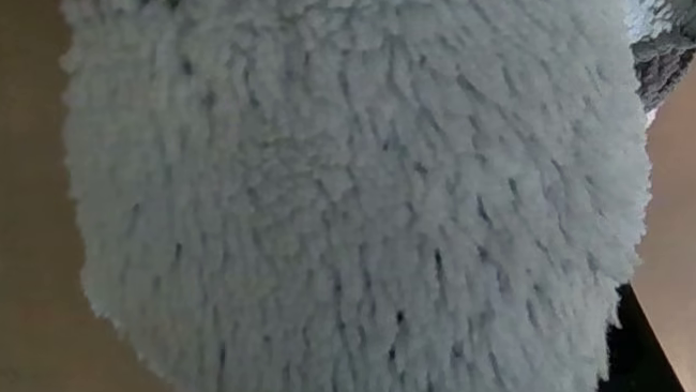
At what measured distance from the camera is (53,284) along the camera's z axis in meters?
0.159

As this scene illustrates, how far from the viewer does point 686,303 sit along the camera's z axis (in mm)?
314

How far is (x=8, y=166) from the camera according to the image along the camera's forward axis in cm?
14.2

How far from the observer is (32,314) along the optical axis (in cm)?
16.0

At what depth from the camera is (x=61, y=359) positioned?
0.169 meters

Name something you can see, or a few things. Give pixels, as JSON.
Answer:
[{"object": "fluffy pale cloth", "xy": [354, 230]}]

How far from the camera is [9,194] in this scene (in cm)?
14.5
